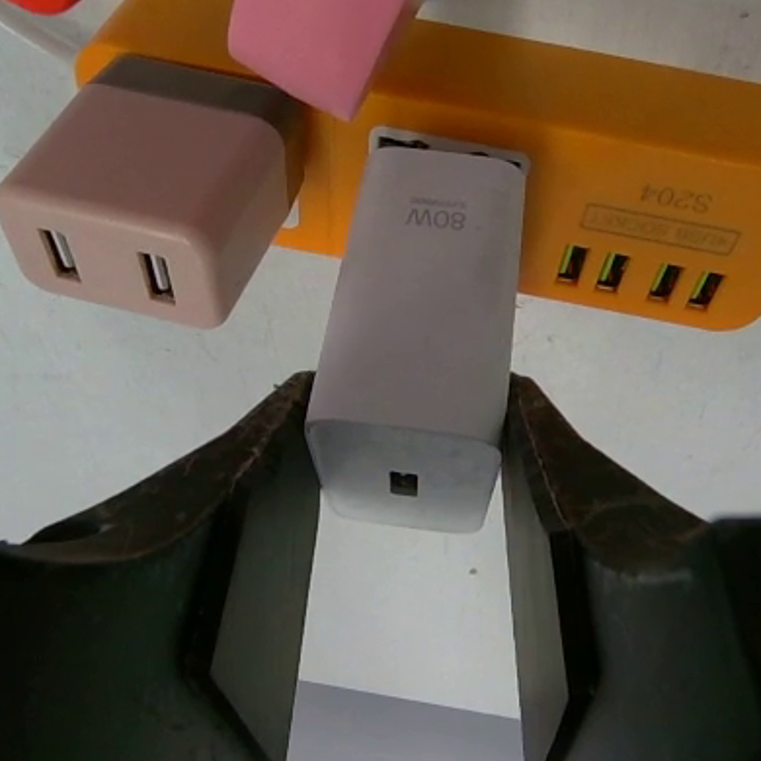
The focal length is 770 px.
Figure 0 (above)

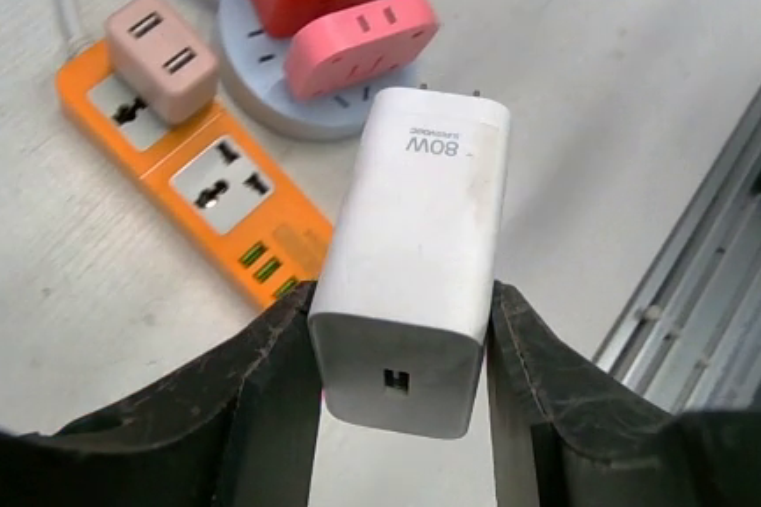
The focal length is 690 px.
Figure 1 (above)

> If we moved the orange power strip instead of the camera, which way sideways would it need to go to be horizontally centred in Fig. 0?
Left.
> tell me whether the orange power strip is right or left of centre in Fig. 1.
Left.
